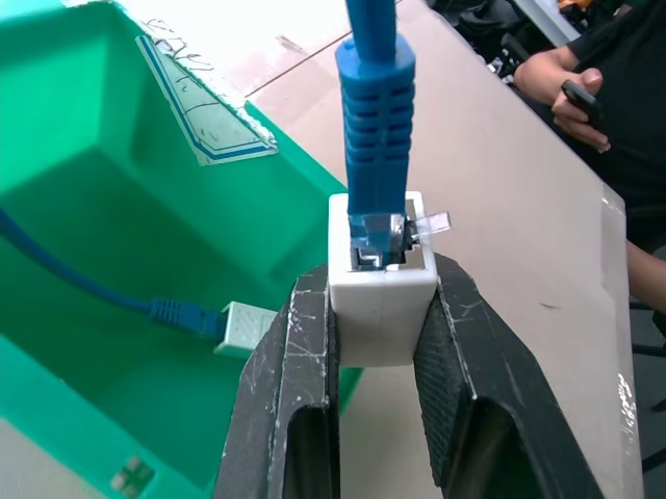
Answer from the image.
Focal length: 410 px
**Question:** depth of the dark phone seen at [578, 94]
(in millimeters) Tell me briefly.
**Answer:** That's 659 mm.

**Question:** Which sits in front relative to the camera, the pale block seen at [233, 329] or the tiny white boxy plastic coupler seen at [379, 296]? Tell me briefly.
**Answer:** the tiny white boxy plastic coupler

**Question:** How far from the camera would you say the spot at pixel [614, 416] is? (in millimeters) Tell me briefly.
**Answer:** Looks like 310 mm.

